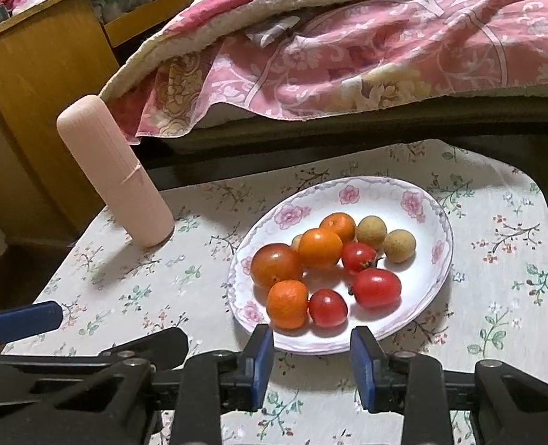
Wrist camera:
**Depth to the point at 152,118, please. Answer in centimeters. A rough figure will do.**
43 centimeters

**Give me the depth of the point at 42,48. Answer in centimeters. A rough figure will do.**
69 centimeters

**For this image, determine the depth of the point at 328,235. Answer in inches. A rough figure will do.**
12 inches

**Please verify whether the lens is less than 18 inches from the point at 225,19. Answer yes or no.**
yes

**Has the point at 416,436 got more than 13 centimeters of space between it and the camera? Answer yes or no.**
no

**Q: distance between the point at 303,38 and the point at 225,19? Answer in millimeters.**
80 millimeters

